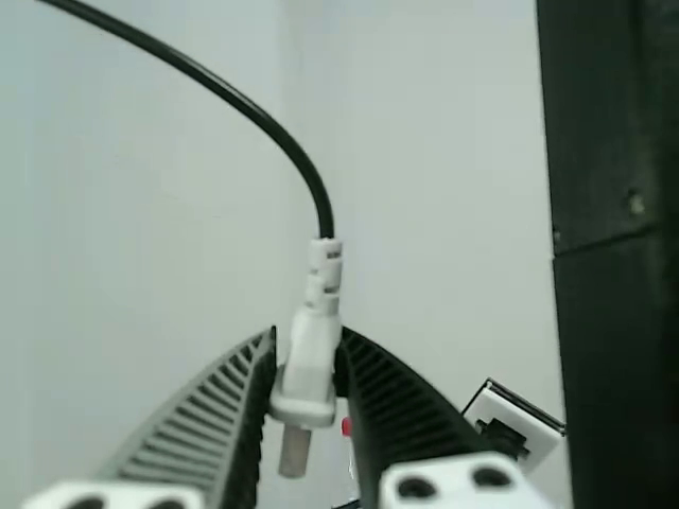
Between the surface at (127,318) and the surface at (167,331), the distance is 6.2 cm.
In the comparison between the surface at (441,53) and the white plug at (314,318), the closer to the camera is the white plug at (314,318).
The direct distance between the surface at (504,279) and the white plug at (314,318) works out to 60.2 cm.
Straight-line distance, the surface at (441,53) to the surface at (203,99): 35.4 cm.
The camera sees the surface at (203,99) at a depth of 71.1 cm.
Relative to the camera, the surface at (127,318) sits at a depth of 70.8 cm.
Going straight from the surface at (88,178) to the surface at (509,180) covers 61.2 cm.
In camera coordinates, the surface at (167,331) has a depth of 70.4 cm.
